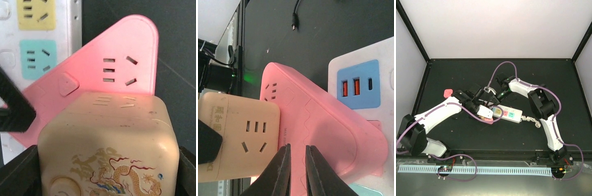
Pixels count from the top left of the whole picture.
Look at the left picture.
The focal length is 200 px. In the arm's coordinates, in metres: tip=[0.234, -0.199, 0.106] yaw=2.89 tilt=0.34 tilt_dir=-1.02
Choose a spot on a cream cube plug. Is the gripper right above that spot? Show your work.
Cream cube plug: pixel (108, 152)
Spot straight below the gripper: (106, 156)
Error right in the picture ≈ 0.005 m
Error up in the picture ≈ 0.013 m
Picture right, in the arm's axes = (cos(yaw), sin(yaw)) = (cos(2.89), sin(2.89)) = (-0.969, 0.249)
Picture up, in the arm's axes = (-sin(yaw), cos(yaw)) = (-0.249, -0.969)
Move = error right · picture right + error up · picture up = 0.005 · (-0.969, 0.249) + 0.013 · (-0.249, -0.969) = (-0.008, -0.011) m
Goal = tip + move = (0.234, -0.199) + (-0.008, -0.011) = (0.226, -0.210) m
Length of the move = √((-0.008)² + (-0.011)²) = 0.014 m
Lined up (within 0.02 m)? 0.014 < 0.02, so yes
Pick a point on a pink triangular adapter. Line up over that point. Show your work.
Pink triangular adapter: pixel (115, 73)
Spot straight below the gripper: (106, 156)
Error right in the picture ≈ -0.005 m (measured parallel to the ground, though from here the point appears right of the landing spot)
Error up in the picture ≈ 0.035 m
Picture right, in the arm's axes = (cos(yaw), sin(yaw)) = (cos(2.89), sin(2.89)) = (-0.969, 0.249)
Picture up, in the arm's axes = (-sin(yaw), cos(yaw)) = (-0.249, -0.969)
Move = error right · picture right + error up · picture up = -0.005 · (-0.969, 0.249) + 0.035 · (-0.249, -0.969) = (-0.004, -0.035) m
Goal = tip + move = (0.234, -0.199) + (-0.004, -0.035) = (0.230, -0.234) m
Length of the move = √((-0.004)² + (-0.035)²) = 0.035 m
Lined up already (within 0.02 m)? 0.035 ≥ 0.02, so no
